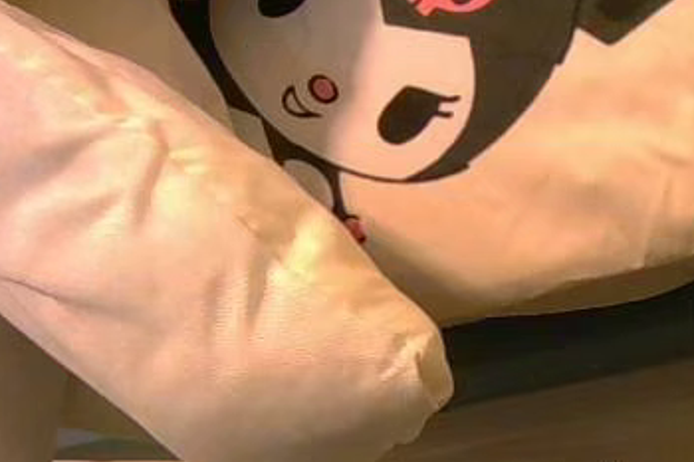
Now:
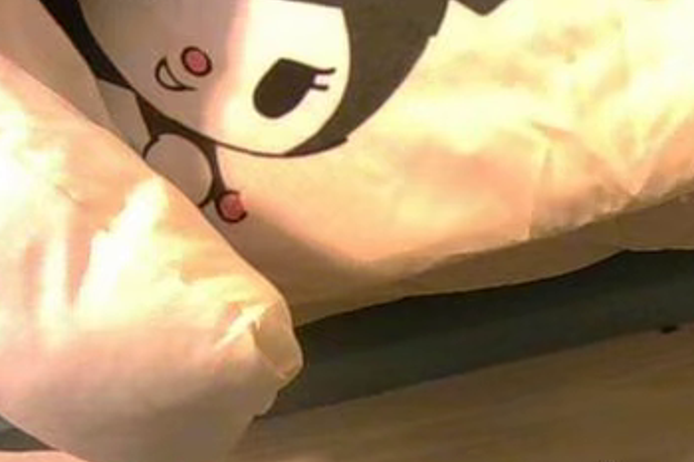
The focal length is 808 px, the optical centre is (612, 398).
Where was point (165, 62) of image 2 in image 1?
[293, 89]
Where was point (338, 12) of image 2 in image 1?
[464, 41]
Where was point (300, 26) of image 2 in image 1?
[426, 55]
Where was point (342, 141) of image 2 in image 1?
[462, 168]
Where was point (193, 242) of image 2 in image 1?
[357, 272]
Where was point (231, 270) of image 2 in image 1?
[392, 300]
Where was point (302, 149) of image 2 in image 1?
[423, 175]
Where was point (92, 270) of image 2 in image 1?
[267, 300]
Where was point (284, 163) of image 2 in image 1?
[405, 188]
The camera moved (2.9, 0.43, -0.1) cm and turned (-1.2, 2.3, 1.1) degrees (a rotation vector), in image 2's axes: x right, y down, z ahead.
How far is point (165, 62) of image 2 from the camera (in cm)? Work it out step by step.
Same point in image 1: (293, 89)
Lens distortion: too large to triangulate
Depth by eye ≈ 27.1 cm
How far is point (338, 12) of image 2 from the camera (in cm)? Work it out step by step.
Same point in image 1: (464, 41)
Lens distortion: too large to triangulate
Depth by eye ≈ 27.1 cm
